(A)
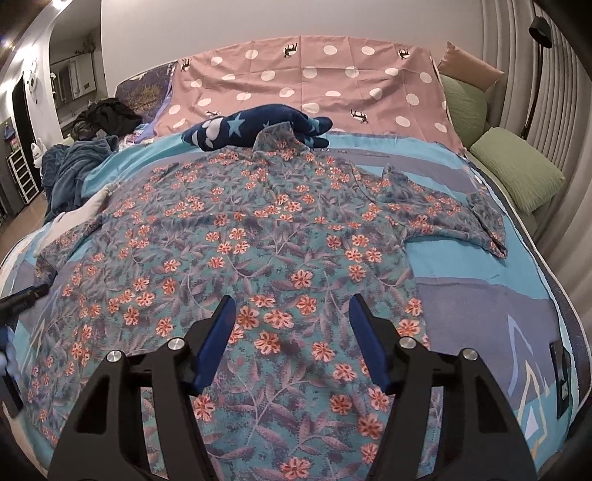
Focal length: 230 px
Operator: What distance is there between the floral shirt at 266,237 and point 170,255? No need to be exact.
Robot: 11 cm
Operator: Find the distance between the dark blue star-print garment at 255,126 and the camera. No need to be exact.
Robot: 42 cm
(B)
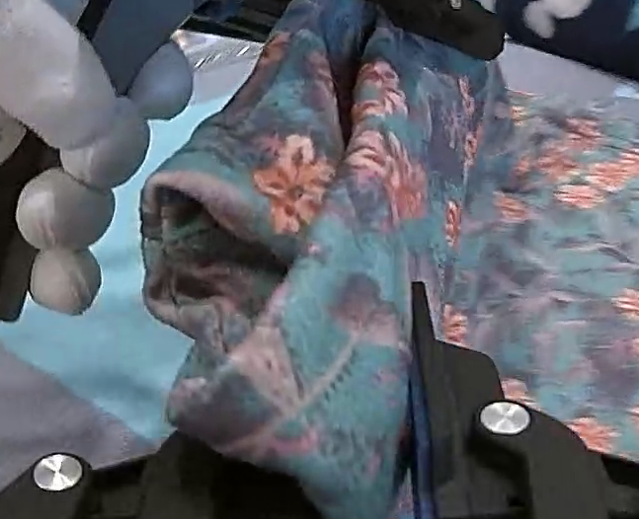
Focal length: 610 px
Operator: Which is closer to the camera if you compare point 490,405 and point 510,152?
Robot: point 490,405
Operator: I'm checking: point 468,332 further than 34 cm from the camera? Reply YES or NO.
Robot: NO
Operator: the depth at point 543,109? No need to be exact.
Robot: 31 cm
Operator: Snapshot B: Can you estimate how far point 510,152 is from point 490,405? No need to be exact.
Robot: 22 cm
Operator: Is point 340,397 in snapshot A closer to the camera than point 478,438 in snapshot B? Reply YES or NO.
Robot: NO
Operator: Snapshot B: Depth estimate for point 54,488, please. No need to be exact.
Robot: 7 cm
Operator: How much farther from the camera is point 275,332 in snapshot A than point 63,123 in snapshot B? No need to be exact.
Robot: 6 cm
